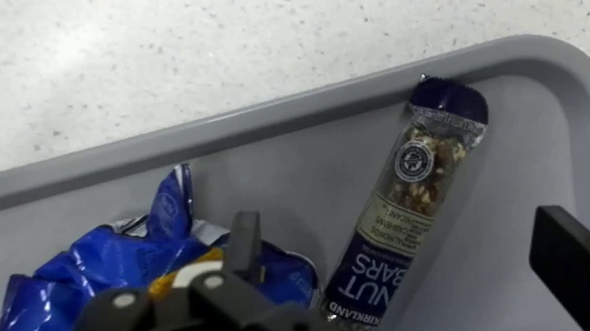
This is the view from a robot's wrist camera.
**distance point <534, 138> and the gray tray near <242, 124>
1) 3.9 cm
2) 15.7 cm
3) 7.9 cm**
2

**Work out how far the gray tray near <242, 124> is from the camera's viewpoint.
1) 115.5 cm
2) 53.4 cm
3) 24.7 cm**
3

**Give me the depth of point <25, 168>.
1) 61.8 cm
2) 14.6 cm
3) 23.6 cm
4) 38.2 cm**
3

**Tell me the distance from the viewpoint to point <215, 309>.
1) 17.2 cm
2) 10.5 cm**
2

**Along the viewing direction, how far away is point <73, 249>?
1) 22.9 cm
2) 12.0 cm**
1

